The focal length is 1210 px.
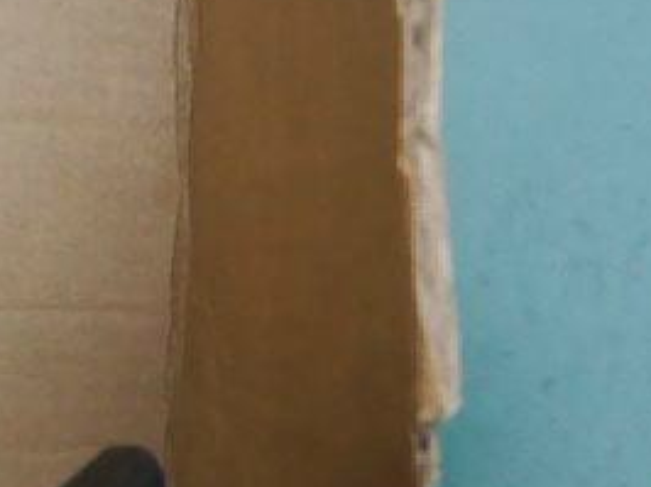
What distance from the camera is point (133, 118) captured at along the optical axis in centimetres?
19.5

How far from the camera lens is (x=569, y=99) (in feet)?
0.666

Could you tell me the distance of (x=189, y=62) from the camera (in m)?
0.186

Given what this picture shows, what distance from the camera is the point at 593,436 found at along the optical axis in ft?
0.662

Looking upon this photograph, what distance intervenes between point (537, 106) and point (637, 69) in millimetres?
19

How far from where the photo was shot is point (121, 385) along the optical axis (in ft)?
0.634

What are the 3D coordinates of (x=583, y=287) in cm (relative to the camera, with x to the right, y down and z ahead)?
(4.4, 0.7, 20.2)

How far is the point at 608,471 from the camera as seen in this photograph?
0.202 m

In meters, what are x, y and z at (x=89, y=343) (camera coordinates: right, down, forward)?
(-0.037, 0.016, 0.193)

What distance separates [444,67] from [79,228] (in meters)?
0.065

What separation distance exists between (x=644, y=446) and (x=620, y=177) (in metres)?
0.046

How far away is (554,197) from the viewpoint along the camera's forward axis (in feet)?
0.664

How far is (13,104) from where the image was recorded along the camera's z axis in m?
0.193

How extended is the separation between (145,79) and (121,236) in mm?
25

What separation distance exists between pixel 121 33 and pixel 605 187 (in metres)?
0.084

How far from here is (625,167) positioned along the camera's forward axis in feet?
0.669

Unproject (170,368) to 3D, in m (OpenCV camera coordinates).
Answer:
(-0.024, 0.020, 0.192)
